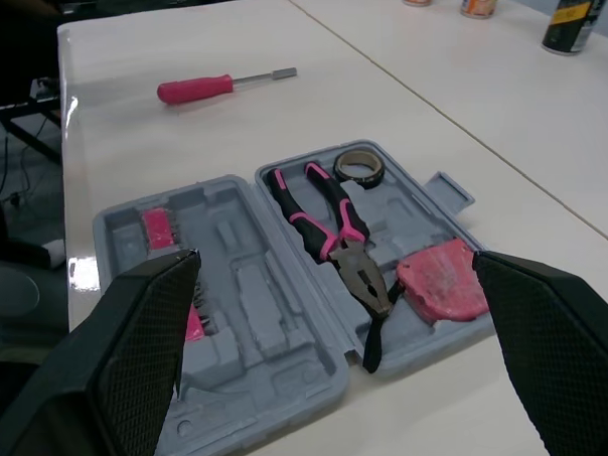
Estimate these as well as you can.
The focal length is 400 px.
Of the pink-handled screwdriver seen at <200, 87> and pixel <349, 396>, the one sitting further away is the pink-handled screwdriver seen at <200, 87>.
Of pixel <469, 136> and pixel <263, 207>, nearest the camera position is pixel <263, 207>.
Comparing pixel <200, 403> with pixel <481, 266>, the nearer to the camera is pixel <481, 266>.
The camera is separated from pixel <284, 436> by 20 cm.
The estimated depth of pixel <120, 189> from the camera is 36 cm.
